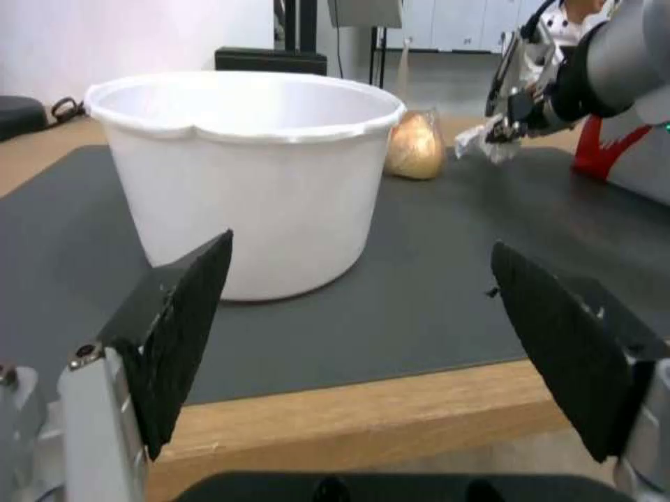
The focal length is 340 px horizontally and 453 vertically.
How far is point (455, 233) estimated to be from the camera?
0.327 meters

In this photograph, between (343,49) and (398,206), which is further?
(343,49)

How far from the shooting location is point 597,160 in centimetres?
47.5

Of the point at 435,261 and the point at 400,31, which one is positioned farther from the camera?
the point at 400,31

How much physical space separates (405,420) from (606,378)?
10.5 centimetres

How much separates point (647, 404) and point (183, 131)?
7.26 inches

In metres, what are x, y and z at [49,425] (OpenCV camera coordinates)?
(-0.063, 0.029, 0.073)

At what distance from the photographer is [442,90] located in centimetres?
297.5

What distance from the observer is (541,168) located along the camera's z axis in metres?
0.506

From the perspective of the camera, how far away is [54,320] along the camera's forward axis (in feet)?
0.677

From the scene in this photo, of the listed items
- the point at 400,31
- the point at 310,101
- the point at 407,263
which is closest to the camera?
the point at 407,263

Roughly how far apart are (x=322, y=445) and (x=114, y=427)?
0.383 ft

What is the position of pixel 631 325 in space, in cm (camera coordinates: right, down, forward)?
(7.2, 1.3, 8.0)

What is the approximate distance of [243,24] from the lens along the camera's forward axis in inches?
27.50

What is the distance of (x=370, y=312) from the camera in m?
0.231

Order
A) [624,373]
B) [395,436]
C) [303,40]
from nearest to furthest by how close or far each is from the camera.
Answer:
[624,373] < [395,436] < [303,40]

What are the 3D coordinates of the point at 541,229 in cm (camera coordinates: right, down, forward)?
(21.2, -1.8, 34.4)

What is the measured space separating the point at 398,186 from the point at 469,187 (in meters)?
0.093

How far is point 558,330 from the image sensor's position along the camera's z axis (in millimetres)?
93

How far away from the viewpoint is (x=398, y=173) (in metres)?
0.430

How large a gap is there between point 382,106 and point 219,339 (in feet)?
0.624

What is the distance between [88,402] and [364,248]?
0.246 metres
